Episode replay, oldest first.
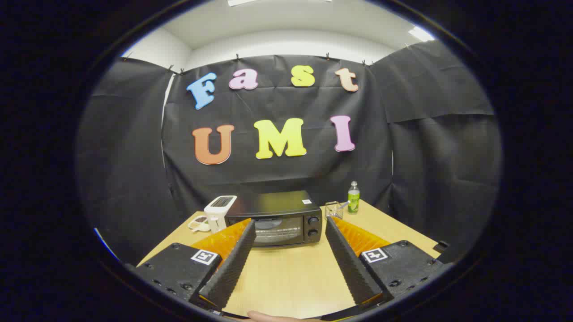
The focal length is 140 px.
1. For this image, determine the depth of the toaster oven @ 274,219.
Approximately 439 mm
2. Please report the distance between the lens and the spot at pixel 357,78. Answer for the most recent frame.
Approximately 980 mm
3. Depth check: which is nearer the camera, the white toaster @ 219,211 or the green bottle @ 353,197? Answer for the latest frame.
The white toaster
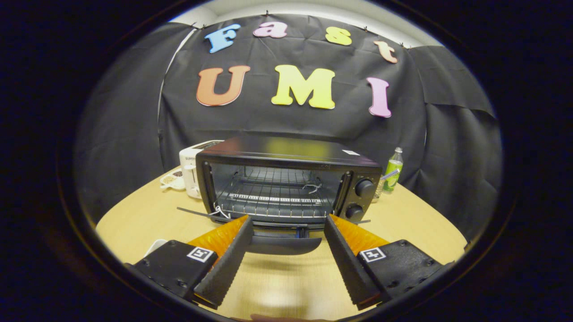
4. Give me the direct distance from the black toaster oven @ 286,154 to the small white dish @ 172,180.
Approximately 466 mm
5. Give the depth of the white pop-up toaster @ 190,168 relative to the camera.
Approximately 310 mm
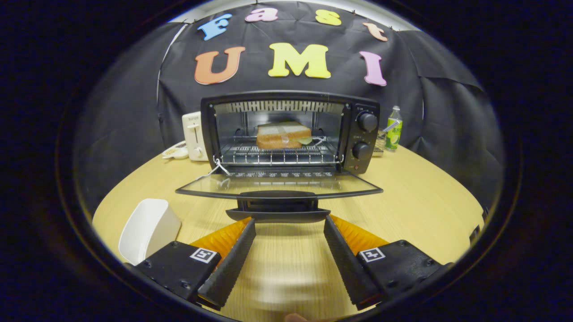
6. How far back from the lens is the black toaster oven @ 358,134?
Approximately 245 mm
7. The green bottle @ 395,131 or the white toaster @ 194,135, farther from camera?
The green bottle
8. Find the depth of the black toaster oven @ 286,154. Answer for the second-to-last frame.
Approximately 248 mm
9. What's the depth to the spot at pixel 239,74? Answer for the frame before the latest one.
Approximately 628 mm
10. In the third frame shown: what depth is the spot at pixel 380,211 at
Approximately 199 mm
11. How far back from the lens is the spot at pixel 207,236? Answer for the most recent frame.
Approximately 91 mm
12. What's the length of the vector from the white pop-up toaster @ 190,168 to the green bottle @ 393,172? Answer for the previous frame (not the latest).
Approximately 611 mm
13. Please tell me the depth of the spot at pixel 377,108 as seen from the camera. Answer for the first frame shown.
Approximately 969 mm
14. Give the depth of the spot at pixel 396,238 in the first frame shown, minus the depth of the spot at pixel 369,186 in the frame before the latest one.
153 mm
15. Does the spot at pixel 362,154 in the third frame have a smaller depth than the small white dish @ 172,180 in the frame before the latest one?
Yes
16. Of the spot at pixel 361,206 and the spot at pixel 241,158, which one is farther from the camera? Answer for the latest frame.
The spot at pixel 241,158
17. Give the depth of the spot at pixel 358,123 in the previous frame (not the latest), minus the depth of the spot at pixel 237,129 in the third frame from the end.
-230 mm
